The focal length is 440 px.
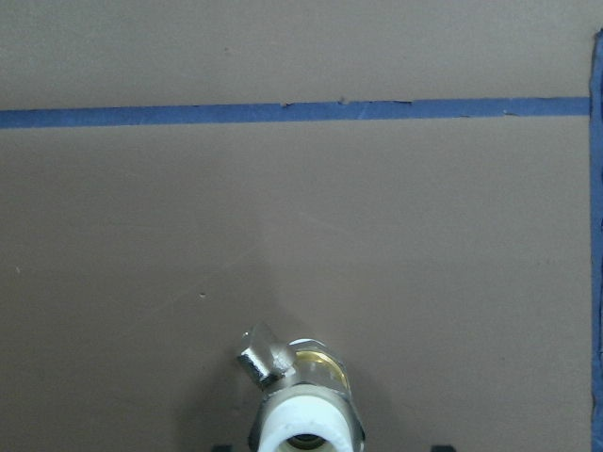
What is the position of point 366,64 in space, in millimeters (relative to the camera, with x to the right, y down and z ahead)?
(35, -87, 233)

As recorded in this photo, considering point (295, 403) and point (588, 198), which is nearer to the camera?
point (295, 403)

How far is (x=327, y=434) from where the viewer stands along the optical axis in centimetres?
15.3

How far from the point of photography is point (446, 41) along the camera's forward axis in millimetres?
232

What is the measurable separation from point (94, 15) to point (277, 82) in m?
0.11

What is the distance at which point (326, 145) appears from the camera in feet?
0.77

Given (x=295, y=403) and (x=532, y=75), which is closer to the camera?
(x=295, y=403)

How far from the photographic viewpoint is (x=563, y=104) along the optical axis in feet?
0.76

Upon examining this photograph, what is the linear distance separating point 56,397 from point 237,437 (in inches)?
4.08

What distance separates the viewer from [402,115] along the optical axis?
234mm

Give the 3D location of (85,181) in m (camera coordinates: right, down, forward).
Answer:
(-0.118, -0.025, 0.239)

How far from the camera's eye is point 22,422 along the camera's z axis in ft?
0.80

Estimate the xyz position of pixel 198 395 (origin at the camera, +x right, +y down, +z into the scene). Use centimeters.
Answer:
(-5.7, 9.2, 24.0)

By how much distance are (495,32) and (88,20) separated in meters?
0.22

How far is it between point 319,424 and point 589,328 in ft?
0.56

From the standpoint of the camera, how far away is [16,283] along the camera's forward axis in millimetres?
241

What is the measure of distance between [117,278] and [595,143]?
267mm

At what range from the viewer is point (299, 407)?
0.16m

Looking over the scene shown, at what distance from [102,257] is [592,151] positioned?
0.27 metres

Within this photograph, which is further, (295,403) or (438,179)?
(438,179)

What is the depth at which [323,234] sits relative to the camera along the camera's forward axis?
23.7cm
